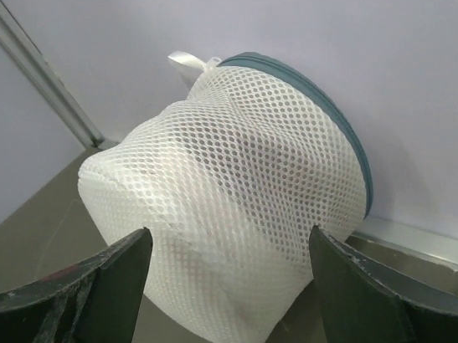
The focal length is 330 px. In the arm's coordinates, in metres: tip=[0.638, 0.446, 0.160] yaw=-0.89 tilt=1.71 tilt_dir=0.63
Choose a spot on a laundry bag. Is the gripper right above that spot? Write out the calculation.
Laundry bag: at (239, 197)
Going straight down, the gripper lands at: (242, 261)
Error right in the image ≈ 0.005 m
Error up in the image ≈ 0.023 m
Image right, in the arm's axes = (cos(yaw), sin(yaw)) = (cos(-0.89), sin(-0.89)) = (0.629, -0.777)
Image up, in the arm's axes = (-sin(yaw), cos(yaw)) = (0.777, 0.629)
Move = error right × image right + error up × image up = 0.005 × (0.629, -0.777) + 0.023 × (0.777, 0.629) = (0.021, 0.011) m
New position = tip + move = (0.638, 0.446) + (0.021, 0.011) = (0.659, 0.457) m
Distance to move = √(0.021² + 0.011²) = 0.024 m
Lined up (within 0.02 m)? 0.024 ≥ 0.02, so no
